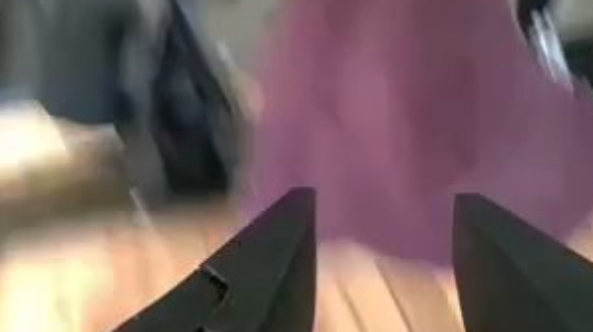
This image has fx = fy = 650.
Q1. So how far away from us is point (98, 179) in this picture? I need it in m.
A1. About 0.675m from the camera.

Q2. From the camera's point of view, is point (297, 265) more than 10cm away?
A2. no

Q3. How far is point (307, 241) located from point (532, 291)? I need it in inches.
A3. That's roughly 1.2in.

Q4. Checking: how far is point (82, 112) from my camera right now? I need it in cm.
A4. That's 22.0cm.

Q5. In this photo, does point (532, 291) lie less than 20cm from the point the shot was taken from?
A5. yes

